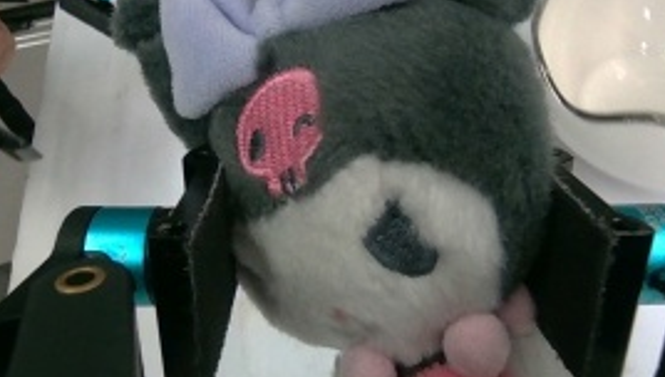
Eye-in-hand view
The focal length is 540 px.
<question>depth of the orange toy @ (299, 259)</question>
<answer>The camera can't see the orange toy from here.</answer>
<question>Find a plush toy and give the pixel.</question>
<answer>(373, 147)</answer>
